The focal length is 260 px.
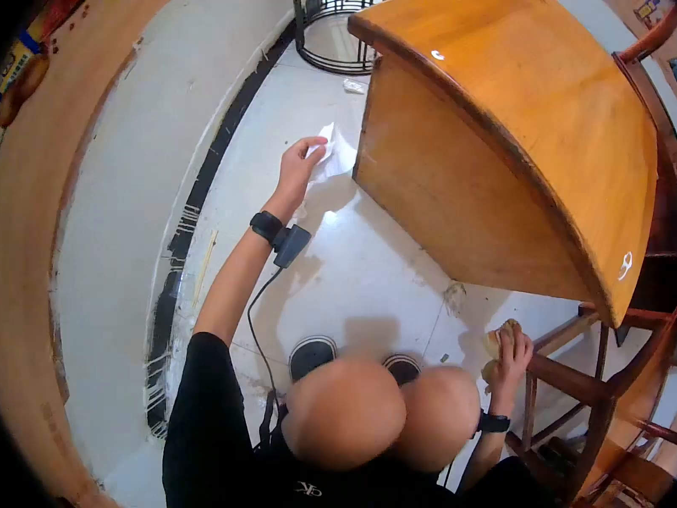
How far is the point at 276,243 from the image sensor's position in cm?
39.4

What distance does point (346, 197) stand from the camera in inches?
25.02

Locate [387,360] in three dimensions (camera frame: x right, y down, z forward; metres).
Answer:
(0.120, 0.268, 0.605)

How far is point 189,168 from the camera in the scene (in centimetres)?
51.6

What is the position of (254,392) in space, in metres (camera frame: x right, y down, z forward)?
(-0.241, 0.387, 0.629)

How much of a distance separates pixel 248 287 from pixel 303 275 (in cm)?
26.6

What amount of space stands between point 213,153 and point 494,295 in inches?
33.30

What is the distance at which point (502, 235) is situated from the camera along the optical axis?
0.915 ft

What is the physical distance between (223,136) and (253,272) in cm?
44.6

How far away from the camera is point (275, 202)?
39.1 centimetres

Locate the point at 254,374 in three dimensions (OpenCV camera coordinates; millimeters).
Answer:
(-231, 329, 629)

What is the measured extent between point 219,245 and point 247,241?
0.321 m

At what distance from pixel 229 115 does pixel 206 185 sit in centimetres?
19.7

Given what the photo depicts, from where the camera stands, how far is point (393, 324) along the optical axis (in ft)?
2.076

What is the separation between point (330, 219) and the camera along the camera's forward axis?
2.075ft

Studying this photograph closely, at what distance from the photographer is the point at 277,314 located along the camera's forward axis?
62.2cm

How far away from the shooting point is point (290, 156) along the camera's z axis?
407mm
